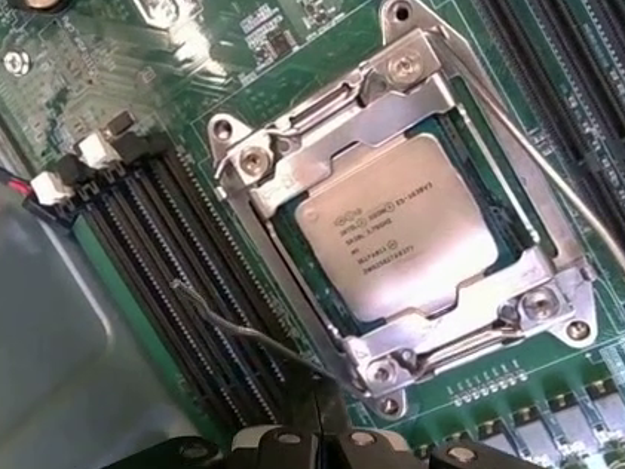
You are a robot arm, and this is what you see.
Depth check: which is nearer the camera, the spot at (x=548, y=18) or the spot at (x=579, y=463)? Reply in plain English. -> The spot at (x=548, y=18) is in front.
How far does the camera sit from the cpu at pixel (x=395, y=227), in centimetres? Reply in plain English. -> Around 15.7 centimetres.
So how far away from us is the spot at (x=76, y=315) in this picture, in centimetres? Reply in plain English. -> 17.5 centimetres or so.
Is the spot at (x=437, y=404) farther from the camera than the spot at (x=3, y=312), or is it the other way around? Reply in plain English. -> That's the spot at (x=437, y=404).
What distance separates the spot at (x=21, y=272) from the camera, in centimetres? Reply in plain English. -> About 16.3 centimetres.
